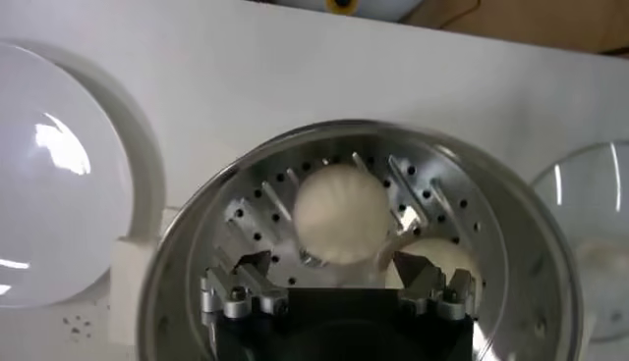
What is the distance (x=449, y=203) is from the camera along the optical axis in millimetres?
273

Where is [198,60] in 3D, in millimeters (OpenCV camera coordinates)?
(-144, -146, 383)

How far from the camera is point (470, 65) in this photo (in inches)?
15.62

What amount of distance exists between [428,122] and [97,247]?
0.450 metres

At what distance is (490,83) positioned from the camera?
0.401 metres

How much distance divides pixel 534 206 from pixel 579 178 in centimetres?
30.5

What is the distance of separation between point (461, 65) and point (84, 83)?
461mm

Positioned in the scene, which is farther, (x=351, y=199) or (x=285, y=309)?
(x=351, y=199)

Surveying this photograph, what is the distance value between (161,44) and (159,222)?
220mm

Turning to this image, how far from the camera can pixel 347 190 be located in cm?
22.7

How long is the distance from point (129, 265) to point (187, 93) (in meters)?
0.240

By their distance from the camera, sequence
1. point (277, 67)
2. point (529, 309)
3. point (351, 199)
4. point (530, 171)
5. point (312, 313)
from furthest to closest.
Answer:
point (530, 171) > point (277, 67) > point (529, 309) > point (351, 199) > point (312, 313)

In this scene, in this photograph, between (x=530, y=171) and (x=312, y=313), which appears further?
(x=530, y=171)

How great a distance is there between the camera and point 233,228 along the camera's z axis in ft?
0.893

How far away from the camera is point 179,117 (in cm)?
39.5

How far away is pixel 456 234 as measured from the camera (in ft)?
0.912

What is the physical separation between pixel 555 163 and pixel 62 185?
2.086ft

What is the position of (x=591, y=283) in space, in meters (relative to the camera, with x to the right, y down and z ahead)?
(0.378, 0.141, 0.441)

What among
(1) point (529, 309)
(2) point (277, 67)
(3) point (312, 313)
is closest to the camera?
(3) point (312, 313)

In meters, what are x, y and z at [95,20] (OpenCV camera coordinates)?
(-0.259, -0.189, 0.371)

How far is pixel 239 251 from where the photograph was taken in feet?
0.906

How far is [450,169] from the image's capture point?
26.6 cm

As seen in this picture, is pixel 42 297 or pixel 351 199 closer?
pixel 351 199
